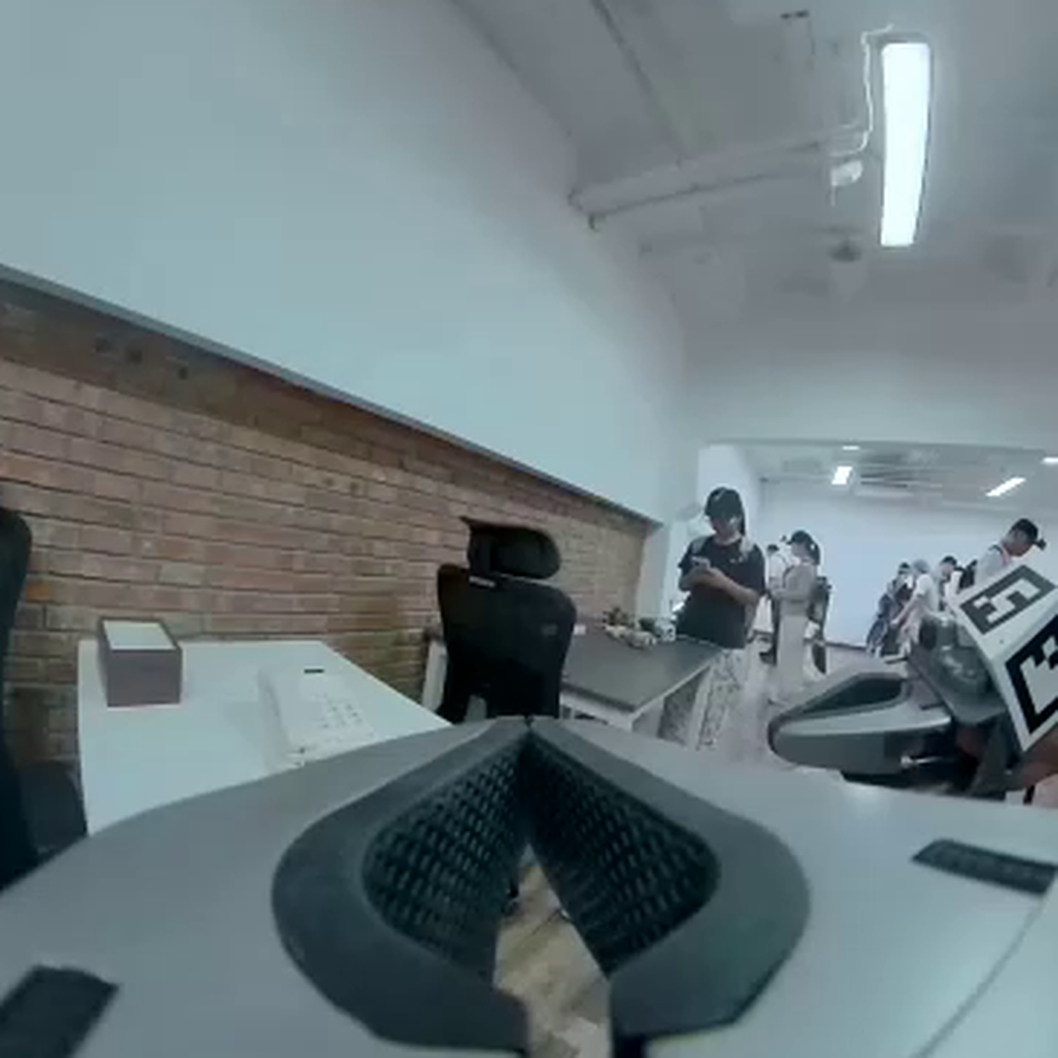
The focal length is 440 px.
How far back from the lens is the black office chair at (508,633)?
roughly 1201 millimeters
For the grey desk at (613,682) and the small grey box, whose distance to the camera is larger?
the grey desk
